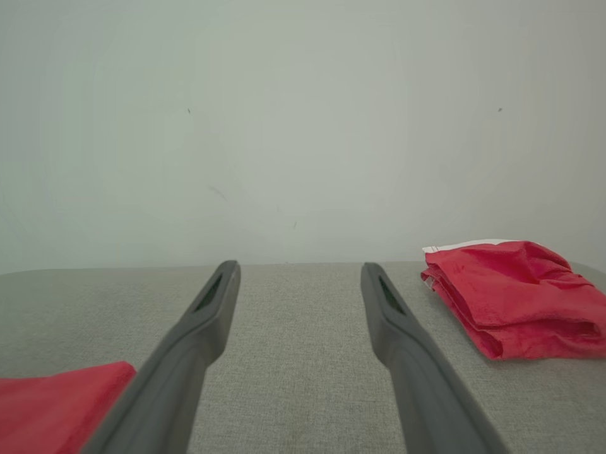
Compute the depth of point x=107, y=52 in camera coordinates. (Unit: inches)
22.7 in
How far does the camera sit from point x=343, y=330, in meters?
0.314 m
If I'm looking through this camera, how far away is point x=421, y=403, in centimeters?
6.3 cm
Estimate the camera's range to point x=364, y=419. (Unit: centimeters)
22.6 cm
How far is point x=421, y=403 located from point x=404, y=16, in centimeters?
58.5 cm
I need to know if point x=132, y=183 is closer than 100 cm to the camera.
Yes
